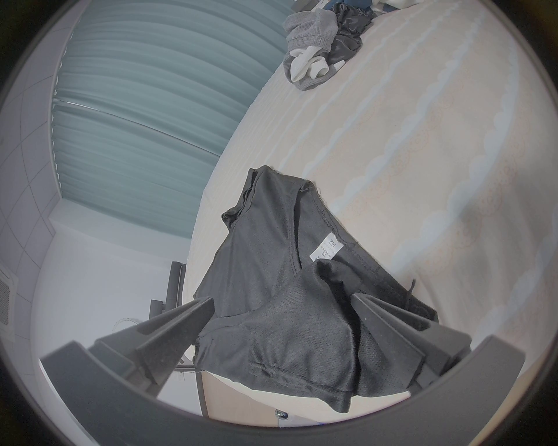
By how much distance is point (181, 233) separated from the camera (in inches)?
88.60

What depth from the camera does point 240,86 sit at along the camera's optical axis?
40.82 inches

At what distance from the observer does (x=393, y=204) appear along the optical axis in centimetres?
10.4

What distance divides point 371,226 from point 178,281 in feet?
8.094

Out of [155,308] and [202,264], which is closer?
[202,264]

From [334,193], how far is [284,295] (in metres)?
0.115

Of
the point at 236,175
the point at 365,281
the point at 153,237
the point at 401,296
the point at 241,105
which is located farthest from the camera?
the point at 153,237

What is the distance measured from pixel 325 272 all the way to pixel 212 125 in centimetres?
165.3

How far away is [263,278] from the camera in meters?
0.201

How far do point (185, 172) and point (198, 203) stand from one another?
506mm

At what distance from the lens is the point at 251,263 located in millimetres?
238

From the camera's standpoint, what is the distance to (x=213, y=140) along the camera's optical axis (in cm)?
135.7

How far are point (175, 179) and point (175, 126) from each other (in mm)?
633

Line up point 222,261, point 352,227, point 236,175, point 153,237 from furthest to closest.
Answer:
point 153,237
point 236,175
point 222,261
point 352,227

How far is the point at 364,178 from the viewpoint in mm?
131

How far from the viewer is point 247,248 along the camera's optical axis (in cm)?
26.2

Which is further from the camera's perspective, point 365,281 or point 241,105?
point 241,105

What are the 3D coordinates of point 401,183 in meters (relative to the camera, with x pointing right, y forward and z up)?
(0.102, 0.101, 0.033)

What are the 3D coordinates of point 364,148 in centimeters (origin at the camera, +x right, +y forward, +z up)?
(9.2, 13.8, 8.0)

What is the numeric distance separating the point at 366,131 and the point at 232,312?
1.117 feet

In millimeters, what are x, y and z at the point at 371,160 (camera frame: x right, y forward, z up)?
(92, 129, 62)

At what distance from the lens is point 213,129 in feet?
4.174
